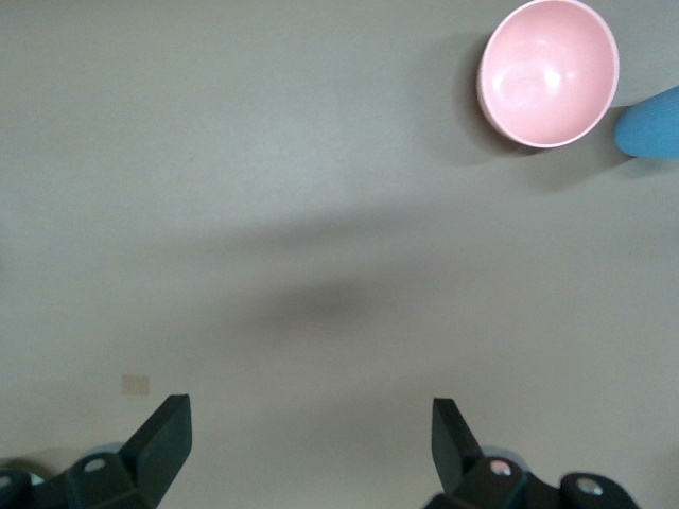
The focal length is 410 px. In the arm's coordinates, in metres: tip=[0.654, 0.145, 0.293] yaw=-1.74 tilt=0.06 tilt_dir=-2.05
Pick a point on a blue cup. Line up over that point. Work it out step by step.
Blue cup: pixel (647, 129)
Spot straight below the gripper: (314, 273)
Gap right in the image ≈ 0.336 m
Gap up in the image ≈ 0.150 m
Image right, in the arm's axes = (cos(yaw), sin(yaw)) = (cos(-1.74), sin(-1.74)) = (-0.168, -0.986)
Image up, in the arm's axes = (-sin(yaw), cos(yaw)) = (0.986, -0.168)
Move = gap right · image right + gap up · image up = 0.336 · (-0.168, -0.986) + 0.150 · (0.986, -0.168) = (0.091, -0.356) m
Goal = tip + move = (0.654, 0.145) + (0.091, -0.356) = (0.745, -0.211) m
Distance to move = √(0.091² + (-0.356)²) = 0.367 m
Lined up before the move (within 0.02 m)? 0.367 ≥ 0.02, so no
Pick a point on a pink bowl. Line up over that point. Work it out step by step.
Pink bowl: pixel (550, 63)
Spot straight below the gripper: (314, 273)
Gap right in the image ≈ 0.248 m
Gap up in the image ≈ 0.222 m
Image right, in the arm's axes = (cos(yaw), sin(yaw)) = (cos(-1.74), sin(-1.74)) = (-0.168, -0.986)
Image up, in the arm's axes = (-sin(yaw), cos(yaw)) = (0.986, -0.168)
Move = gap right · image right + gap up · image up = 0.248 · (-0.168, -0.986) + 0.222 · (0.986, -0.168) = (0.177, -0.282) m
Goal = tip + move = (0.654, 0.145) + (0.177, -0.282) = (0.831, -0.137) m
Distance to move = √(0.177² + (-0.282)²) = 0.333 m
Lined up before the move (within 0.02 m)? 0.333 ≥ 0.02, so no
